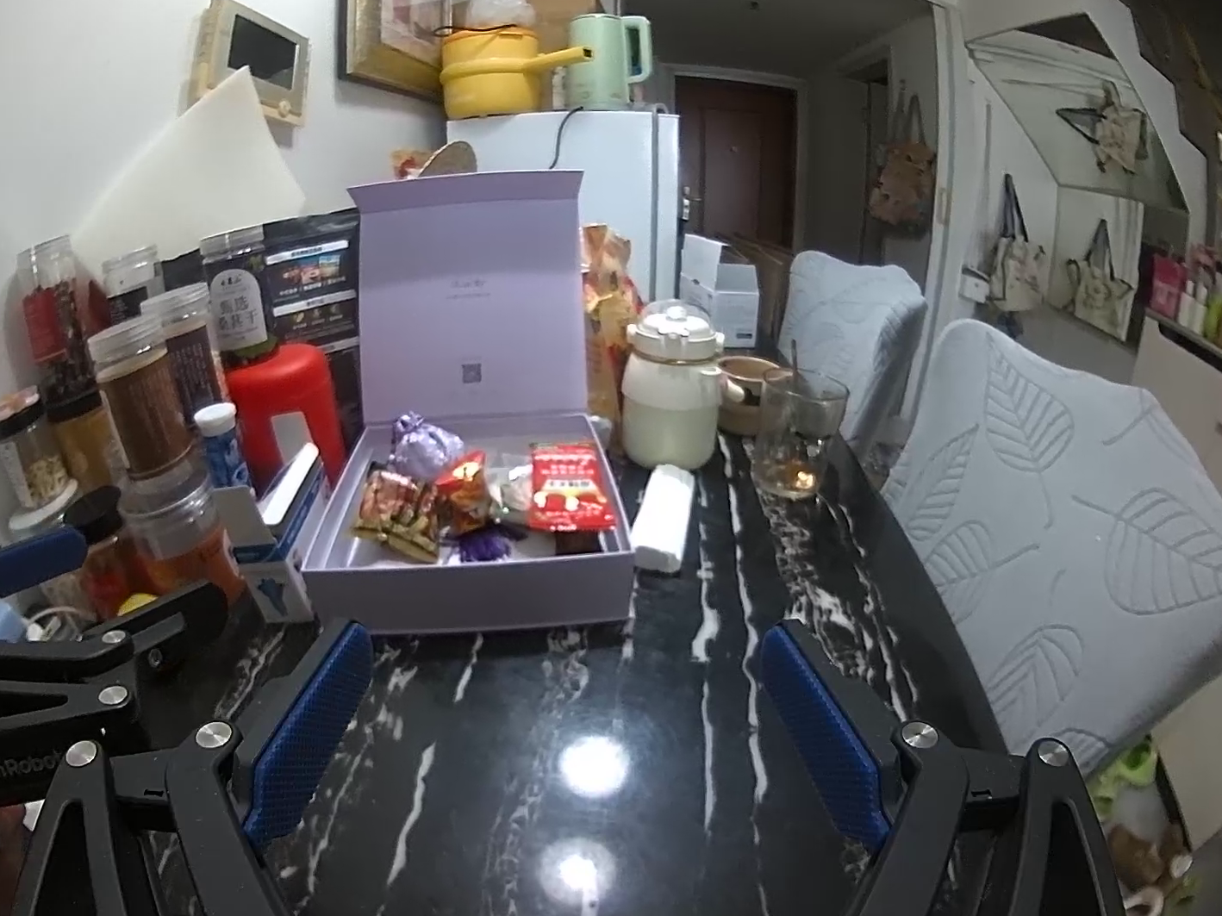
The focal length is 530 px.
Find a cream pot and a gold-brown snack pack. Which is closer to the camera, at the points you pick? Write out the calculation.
Cream pot: pixel (674, 393), depth ≈ 47.7 cm
Gold-brown snack pack: pixel (400, 514), depth ≈ 40.5 cm
Compare the depths: 40.5 < 47.7
Closer: gold-brown snack pack
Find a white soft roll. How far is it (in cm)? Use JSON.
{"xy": [663, 518], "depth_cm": 43.2}
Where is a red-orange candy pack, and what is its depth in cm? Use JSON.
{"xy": [464, 492], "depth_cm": 41.3}
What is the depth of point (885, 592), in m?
0.37
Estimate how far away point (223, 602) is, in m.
0.14
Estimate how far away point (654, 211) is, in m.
1.04
